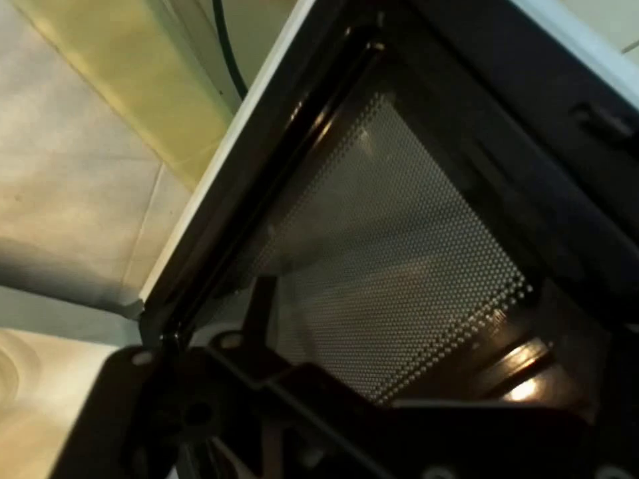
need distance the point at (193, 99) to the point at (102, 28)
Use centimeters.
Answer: Around 6.4 centimeters
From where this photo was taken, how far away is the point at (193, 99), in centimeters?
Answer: Around 28.6 centimeters
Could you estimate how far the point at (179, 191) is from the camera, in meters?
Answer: Around 0.345 meters
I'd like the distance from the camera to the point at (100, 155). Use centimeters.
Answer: Around 29.1 centimeters
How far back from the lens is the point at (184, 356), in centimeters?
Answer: Around 11.8 centimeters
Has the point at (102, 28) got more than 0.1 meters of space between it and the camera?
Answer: Yes
